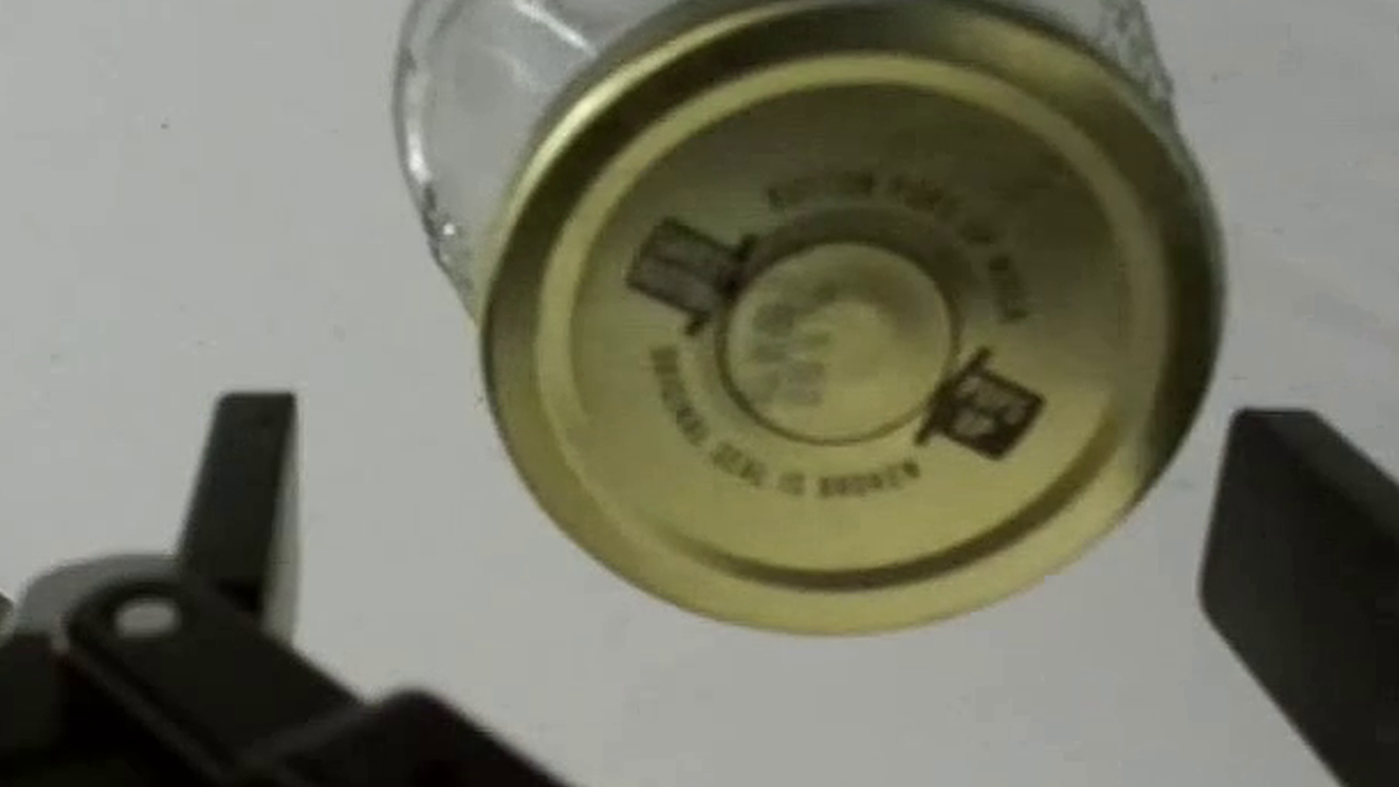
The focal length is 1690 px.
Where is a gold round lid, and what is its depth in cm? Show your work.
Position in the image: (850, 300)
Edges: (533, 148), (1163, 463)
Apparent size = √((1163 - 533)² + (463 - 148)²) = 704 px
True size ≈ 6.4 cm
Depth = focal length · true size / apparent size = 1690 · 6.4 / 704 = 15.4 cm
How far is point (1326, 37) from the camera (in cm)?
31.6
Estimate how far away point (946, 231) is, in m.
0.145
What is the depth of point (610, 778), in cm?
41.1
